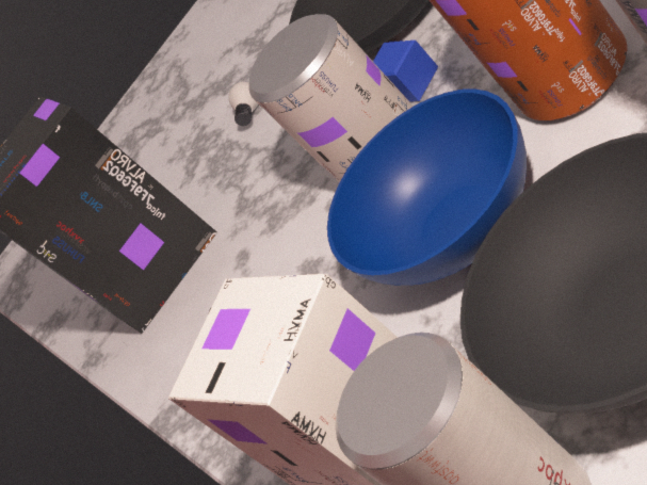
[request] From where this photo was taken, how far away is the spot at pixel (33,277)? Answer in a sentence.
[reply] The spot at pixel (33,277) sits 107.1 centimeters from the camera.
[request] How far away does the bulb seen at (242,103) sit from the point where this was shot? Answer in a sentence.
[reply] From the viewpoint of this photo, the bulb seen at (242,103) is 97.0 centimeters away.
[request] Need depth of the bowl seen at (427,189) from the camera. Answer in a sentence.
[reply] In camera coordinates, the bowl seen at (427,189) has a depth of 76.3 centimeters.
[request] Is the box seen at (89,212) or the spot at pixel (258,386) the nearer one? Answer in a sentence.
[reply] Of the box seen at (89,212) and the spot at pixel (258,386), the shallower in depth is the spot at pixel (258,386).
[request] Estimate how far the bulb seen at (242,103) lies from the spot at pixel (258,386) in the physical scene. Answer in a sentence.
[reply] Measured in 3D, the distance from the spot at pixel (258,386) to the bulb seen at (242,103) is 46.7 centimeters.
[request] Tell me the distance from the viewpoint to the spot at pixel (256,388). Answer in a sentence.
[reply] The camera sees the spot at pixel (256,388) at a depth of 54.0 centimeters.
[request] How far does the camera sit from the spot at pixel (201,450)? Answer in a sentence.
[reply] The spot at pixel (201,450) appears at a camera distance of 76.7 centimeters.
[request] The spot at pixel (497,160) — depth? Answer in a sentence.
[reply] The camera sees the spot at pixel (497,160) at a depth of 73.1 centimeters.
